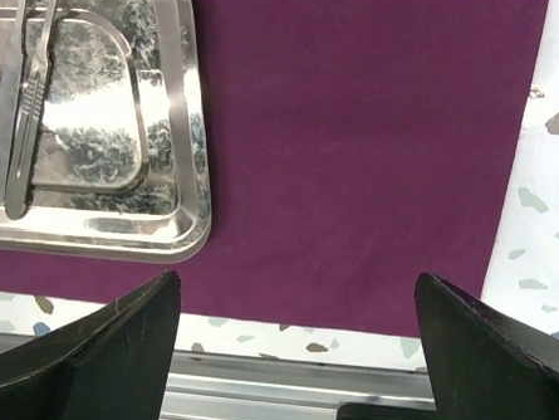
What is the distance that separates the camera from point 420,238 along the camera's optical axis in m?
0.250

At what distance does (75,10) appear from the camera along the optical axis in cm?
23.4

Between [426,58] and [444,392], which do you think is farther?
[426,58]

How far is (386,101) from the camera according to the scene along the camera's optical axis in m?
0.223

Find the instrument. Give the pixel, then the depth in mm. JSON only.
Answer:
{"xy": [29, 102], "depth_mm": 258}

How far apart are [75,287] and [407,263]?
0.206 metres

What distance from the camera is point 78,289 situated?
1.038ft

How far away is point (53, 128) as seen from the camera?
0.264 metres

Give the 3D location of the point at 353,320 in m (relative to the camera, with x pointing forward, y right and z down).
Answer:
(0.283, 0.043, 0.064)

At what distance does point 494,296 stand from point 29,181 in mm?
263

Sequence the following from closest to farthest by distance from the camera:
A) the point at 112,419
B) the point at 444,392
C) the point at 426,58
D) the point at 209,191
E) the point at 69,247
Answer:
the point at 112,419, the point at 444,392, the point at 426,58, the point at 209,191, the point at 69,247

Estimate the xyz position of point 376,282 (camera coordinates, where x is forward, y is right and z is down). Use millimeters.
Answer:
(268, 53, 40)

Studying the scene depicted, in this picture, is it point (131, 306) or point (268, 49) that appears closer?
point (131, 306)

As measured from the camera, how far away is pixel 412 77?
0.215m

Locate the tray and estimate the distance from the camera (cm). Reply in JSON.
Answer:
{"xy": [192, 165], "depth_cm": 25.5}

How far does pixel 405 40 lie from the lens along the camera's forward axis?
8.24 inches

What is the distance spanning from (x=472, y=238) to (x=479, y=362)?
0.162m

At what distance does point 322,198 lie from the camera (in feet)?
0.826

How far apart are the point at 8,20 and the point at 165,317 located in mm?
190
